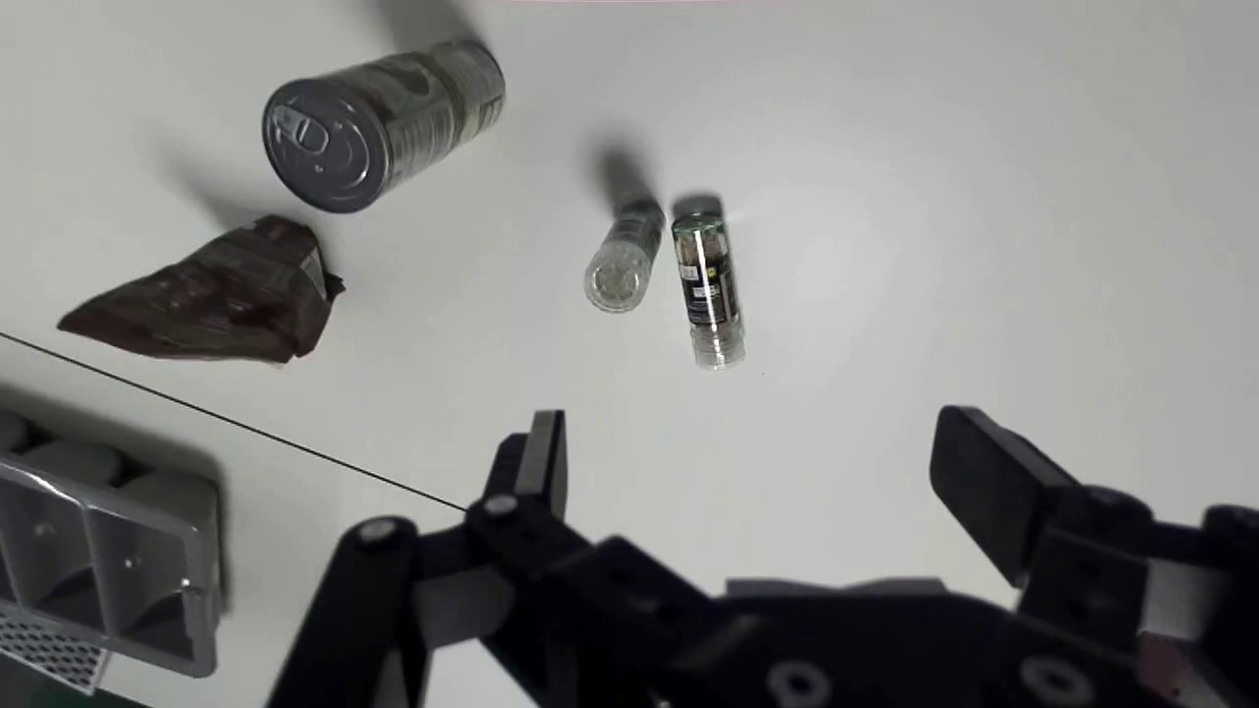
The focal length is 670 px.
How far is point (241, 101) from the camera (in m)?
0.594
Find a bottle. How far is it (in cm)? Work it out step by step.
Location: (701, 244)
Edge pixels: (696, 212), (722, 368)
Size in the image = √((722 - 696)² + (368 - 212)²) = 158 px
True size ≈ 13.7 cm
Depth = focal length × true size / size in the image = 670 × 13.7 / 158 = 58.1 cm
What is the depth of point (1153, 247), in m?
0.522
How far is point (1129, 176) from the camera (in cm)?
50.0
